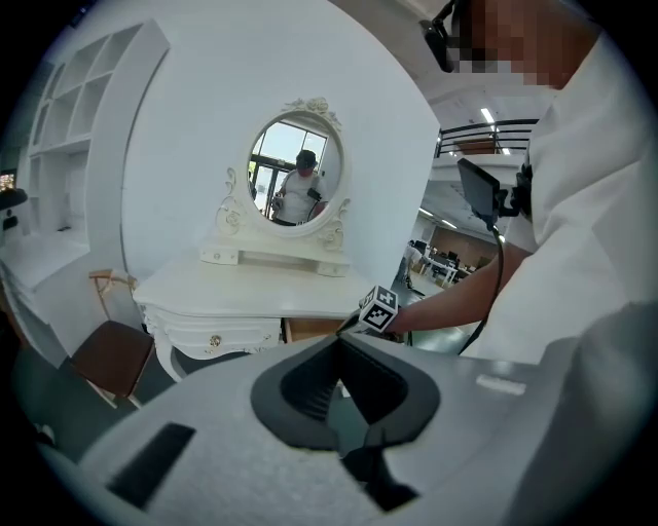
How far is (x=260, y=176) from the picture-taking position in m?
0.646

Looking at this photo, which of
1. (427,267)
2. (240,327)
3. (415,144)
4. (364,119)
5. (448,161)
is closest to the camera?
(240,327)

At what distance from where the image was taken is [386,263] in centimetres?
110.3

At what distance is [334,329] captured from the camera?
2.089 feet

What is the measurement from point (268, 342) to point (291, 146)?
859 mm

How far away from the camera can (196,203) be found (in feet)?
1.845

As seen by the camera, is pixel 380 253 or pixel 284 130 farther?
pixel 380 253

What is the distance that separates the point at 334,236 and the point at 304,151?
0.478 metres

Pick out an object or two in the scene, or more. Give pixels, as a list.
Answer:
- oval mirror (296,174)

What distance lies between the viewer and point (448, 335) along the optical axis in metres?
2.022

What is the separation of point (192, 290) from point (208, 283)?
0.215 feet

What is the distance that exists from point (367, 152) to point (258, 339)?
1007 millimetres

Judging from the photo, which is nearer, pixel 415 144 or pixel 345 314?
pixel 345 314

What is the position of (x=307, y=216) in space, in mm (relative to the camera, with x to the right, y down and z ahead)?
(-126, -241, 796)

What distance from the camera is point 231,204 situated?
622 mm

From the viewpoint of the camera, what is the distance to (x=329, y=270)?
79.7cm

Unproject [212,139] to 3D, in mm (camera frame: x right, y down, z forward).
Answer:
(-537, -552, 482)

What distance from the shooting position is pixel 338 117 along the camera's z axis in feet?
1.999
